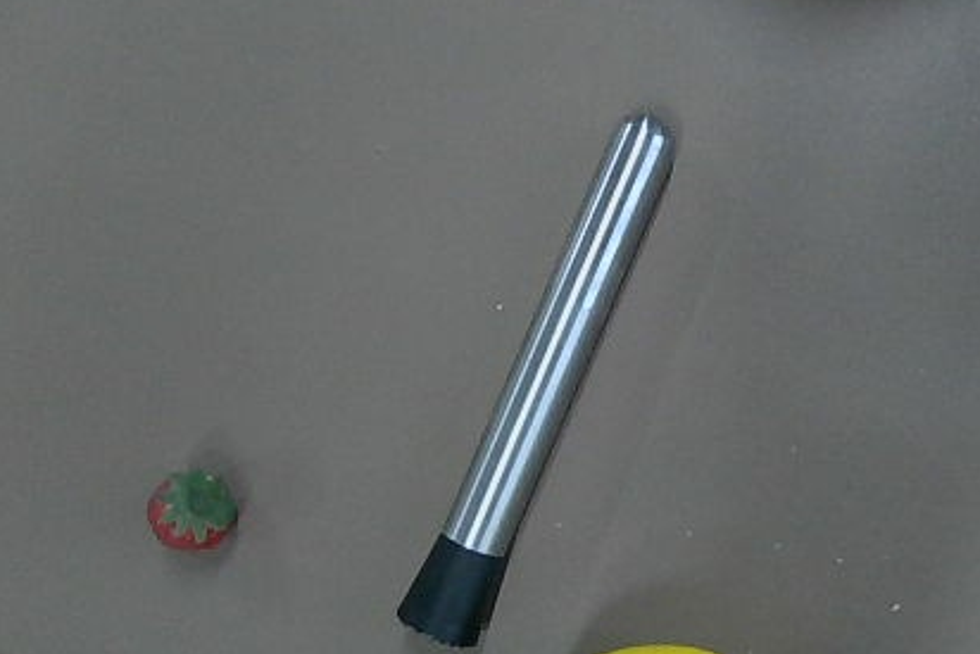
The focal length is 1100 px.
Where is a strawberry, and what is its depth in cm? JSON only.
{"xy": [191, 507], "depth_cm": 42.8}
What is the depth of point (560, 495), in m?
0.42
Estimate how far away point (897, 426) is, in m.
0.39
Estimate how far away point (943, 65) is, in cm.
39.6
